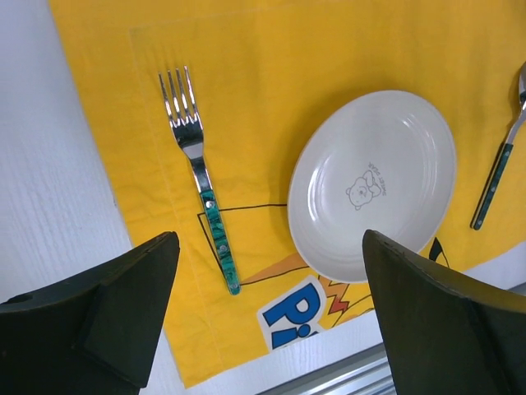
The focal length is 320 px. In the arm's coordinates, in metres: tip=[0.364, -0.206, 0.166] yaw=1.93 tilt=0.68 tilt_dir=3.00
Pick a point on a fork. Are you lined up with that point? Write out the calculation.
Fork: pixel (186, 127)
Going straight down, the gripper lands at: (211, 177)
Gap right in the picture ≈ -0.017 m
Gap up in the picture ≈ 0.043 m
Picture right, in the arm's axes = (cos(yaw), sin(yaw)) = (cos(1.93), sin(1.93)) = (-0.352, 0.936)
Picture up, in the arm's axes = (-sin(yaw), cos(yaw)) = (-0.936, -0.352)
Move = gap right × picture right + gap up × picture up = -0.017 × (-0.352, 0.936) + 0.043 × (-0.936, -0.352) = (-0.034, -0.031) m
New position = tip + move = (0.364, -0.206) + (-0.034, -0.031) = (0.330, -0.237) m
Length of the move = √((-0.034)² + (-0.031)²) = 0.046 m
Lined up (within 0.02 m)? 0.046 ≥ 0.02, so no
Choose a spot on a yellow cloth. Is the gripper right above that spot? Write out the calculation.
Yellow cloth: pixel (274, 65)
Going straight down, the gripper lands at: (211, 177)
Gap right in the picture ≈ 0.059 m
Gap up in the picture ≈ 0.091 m
Picture right, in the arm's axes = (cos(yaw), sin(yaw)) = (cos(1.93), sin(1.93)) = (-0.352, 0.936)
Picture up, in the arm's axes = (-sin(yaw), cos(yaw)) = (-0.936, -0.352)
Move = gap right × picture right + gap up × picture up = 0.059 × (-0.352, 0.936) + 0.091 × (-0.936, -0.352) = (-0.106, 0.023) m
New position = tip + move = (0.364, -0.206) + (-0.106, 0.023) = (0.258, -0.183) m
Length of the move = √((-0.106)² + 0.023²) = 0.108 m
Lined up (within 0.02 m)? 0.108 ≥ 0.02, so no
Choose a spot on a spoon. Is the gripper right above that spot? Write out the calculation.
Spoon: pixel (505, 151)
Going straight down, the gripper lands at: (211, 177)
Gap right in the picture ≈ 0.363 m
Gap up in the picture ≈ 0.003 m
Picture right, in the arm's axes = (cos(yaw), sin(yaw)) = (cos(1.93), sin(1.93)) = (-0.352, 0.936)
Picture up, in the arm's axes = (-sin(yaw), cos(yaw)) = (-0.936, -0.352)
Move = gap right × picture right + gap up × picture up = 0.363 × (-0.352, 0.936) + 0.003 × (-0.936, -0.352) = (-0.131, 0.339) m
New position = tip + move = (0.364, -0.206) + (-0.131, 0.339) = (0.233, 0.133) m
Length of the move = √((-0.131)² + 0.339²) = 0.363 m
Lined up (within 0.02 m)? 0.363 ≥ 0.02, so no
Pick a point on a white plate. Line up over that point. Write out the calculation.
White plate: pixel (375, 169)
Going straight down, the gripper lands at: (211, 177)
Gap right in the picture ≈ 0.171 m
Gap up in the picture ≈ -0.005 m (measured in the arm's xy plane; from this camera angle, the point appears above the landing spot)
Picture right, in the arm's axes = (cos(yaw), sin(yaw)) = (cos(1.93), sin(1.93)) = (-0.352, 0.936)
Picture up, in the arm's axes = (-sin(yaw), cos(yaw)) = (-0.936, -0.352)
Move = gap right × picture right + gap up × picture up = 0.171 × (-0.352, 0.936) + (-0.005) × (-0.936, -0.352) = (-0.056, 0.162) m
New position = tip + move = (0.364, -0.206) + (-0.056, 0.162) = (0.308, -0.044) m
Length of the move = √((-0.056)² + 0.162²) = 0.171 m
Lined up to begin with (within 0.02 m)? 0.171 ≥ 0.02, so no
